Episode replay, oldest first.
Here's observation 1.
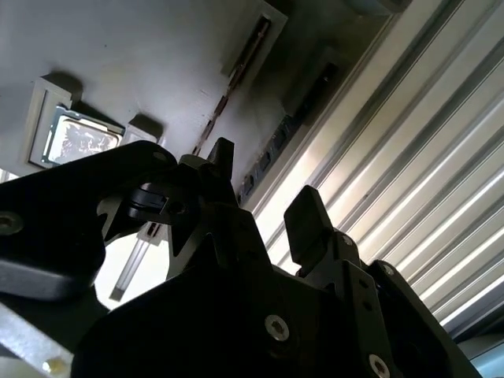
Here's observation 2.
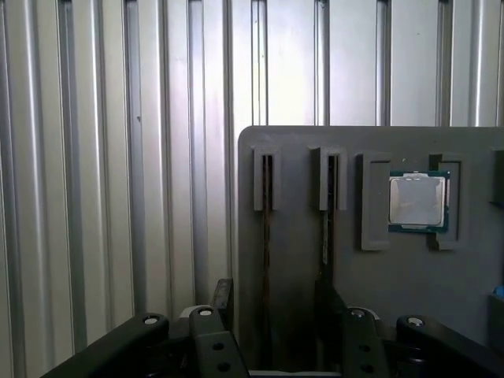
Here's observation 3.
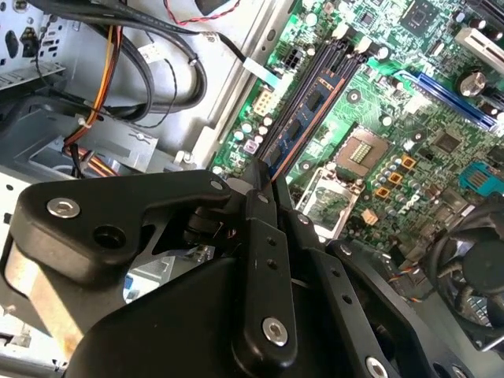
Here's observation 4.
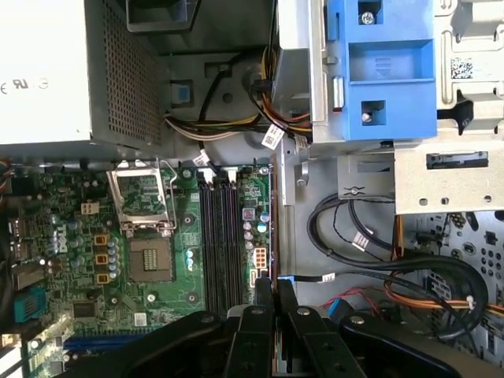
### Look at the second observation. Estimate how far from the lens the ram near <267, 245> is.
about 185 mm

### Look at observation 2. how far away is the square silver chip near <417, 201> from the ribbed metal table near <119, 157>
about 183 mm

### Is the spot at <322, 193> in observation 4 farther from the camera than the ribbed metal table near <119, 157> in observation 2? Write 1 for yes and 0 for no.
1

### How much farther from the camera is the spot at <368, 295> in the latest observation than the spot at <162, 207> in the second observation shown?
107 mm

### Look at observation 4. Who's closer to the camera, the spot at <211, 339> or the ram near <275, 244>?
the spot at <211, 339>

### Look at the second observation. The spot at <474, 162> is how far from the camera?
about 191 mm

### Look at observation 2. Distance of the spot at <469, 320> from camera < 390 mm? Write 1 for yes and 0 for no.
1

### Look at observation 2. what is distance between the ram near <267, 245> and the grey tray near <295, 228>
about 21 mm

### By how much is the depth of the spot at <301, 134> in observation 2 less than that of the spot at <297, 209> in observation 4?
118 mm

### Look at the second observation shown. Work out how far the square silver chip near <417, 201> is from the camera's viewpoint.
about 184 mm

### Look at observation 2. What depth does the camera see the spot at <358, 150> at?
about 189 mm

